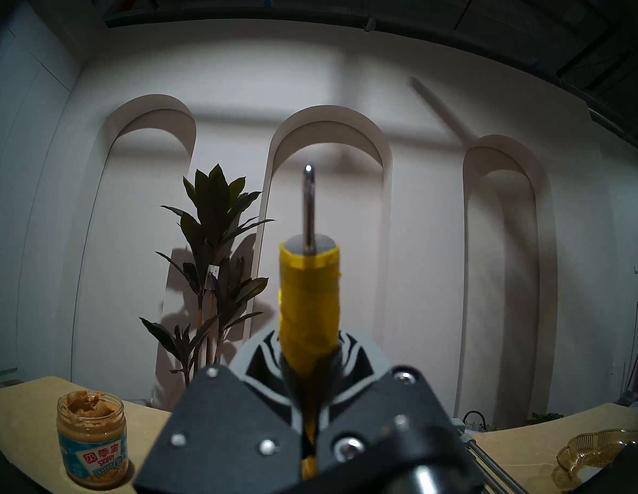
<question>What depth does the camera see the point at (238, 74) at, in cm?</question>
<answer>171 cm.</answer>
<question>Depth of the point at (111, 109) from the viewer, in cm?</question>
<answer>161 cm.</answer>
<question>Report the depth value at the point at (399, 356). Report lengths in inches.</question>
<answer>58 in.</answer>
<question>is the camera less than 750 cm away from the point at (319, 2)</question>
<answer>Yes.</answer>
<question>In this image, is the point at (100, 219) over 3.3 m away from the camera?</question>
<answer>No.</answer>
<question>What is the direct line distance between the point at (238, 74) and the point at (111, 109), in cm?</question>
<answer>97 cm.</answer>
